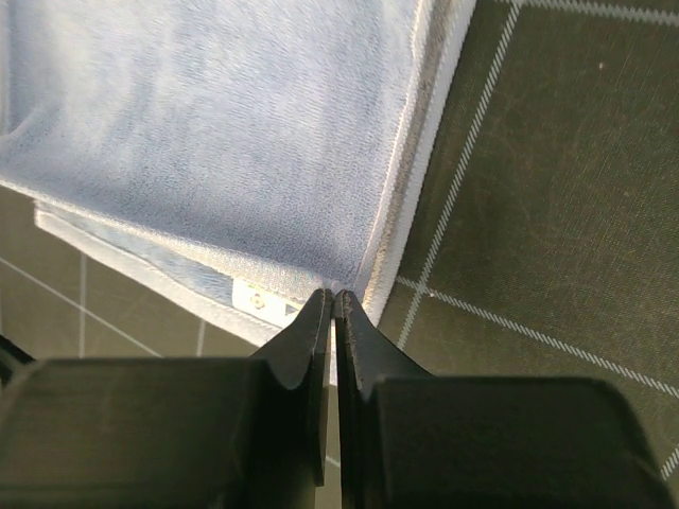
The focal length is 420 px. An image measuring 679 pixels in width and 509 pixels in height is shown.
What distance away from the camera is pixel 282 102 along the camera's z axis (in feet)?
0.576

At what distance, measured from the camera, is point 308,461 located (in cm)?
6.4

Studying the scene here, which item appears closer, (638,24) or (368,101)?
(638,24)

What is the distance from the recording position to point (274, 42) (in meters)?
0.172

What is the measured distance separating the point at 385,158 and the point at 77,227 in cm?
20.9

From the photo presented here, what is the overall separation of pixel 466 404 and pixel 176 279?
0.223 metres

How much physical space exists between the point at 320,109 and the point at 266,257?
0.228ft

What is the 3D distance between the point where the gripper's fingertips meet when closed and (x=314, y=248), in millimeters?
40

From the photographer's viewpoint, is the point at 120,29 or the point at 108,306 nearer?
the point at 120,29

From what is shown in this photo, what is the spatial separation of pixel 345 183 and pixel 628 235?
0.103m

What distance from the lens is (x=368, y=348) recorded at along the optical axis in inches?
3.60

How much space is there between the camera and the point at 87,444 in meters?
0.030

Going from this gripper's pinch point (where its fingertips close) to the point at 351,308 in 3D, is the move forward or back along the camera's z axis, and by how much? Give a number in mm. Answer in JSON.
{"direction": "back", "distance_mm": 27}

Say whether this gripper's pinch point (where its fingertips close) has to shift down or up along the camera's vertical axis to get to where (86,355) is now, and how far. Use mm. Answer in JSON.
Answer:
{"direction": "down", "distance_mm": 55}

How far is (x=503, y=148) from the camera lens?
148 mm

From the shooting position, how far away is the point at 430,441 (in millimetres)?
30

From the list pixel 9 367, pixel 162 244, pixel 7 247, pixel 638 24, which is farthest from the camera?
pixel 9 367

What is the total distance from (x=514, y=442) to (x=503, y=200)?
0.440 ft

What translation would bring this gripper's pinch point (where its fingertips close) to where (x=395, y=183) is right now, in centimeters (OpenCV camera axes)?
(2.4, -4.5, 1.1)

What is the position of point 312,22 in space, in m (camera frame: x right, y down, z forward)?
(-0.011, -0.092, 0.163)

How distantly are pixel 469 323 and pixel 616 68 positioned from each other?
101mm

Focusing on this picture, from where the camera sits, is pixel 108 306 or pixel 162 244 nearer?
pixel 162 244

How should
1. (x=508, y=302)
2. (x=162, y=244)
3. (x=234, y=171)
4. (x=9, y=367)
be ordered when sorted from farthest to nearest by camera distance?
(x=9, y=367), (x=162, y=244), (x=234, y=171), (x=508, y=302)

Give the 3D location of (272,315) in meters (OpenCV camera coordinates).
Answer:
(-0.034, 0.030, 0.204)

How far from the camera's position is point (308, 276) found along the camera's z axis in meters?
0.184

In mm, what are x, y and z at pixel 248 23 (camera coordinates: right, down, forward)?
(-39, -97, 174)

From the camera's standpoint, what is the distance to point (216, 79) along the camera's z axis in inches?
7.31
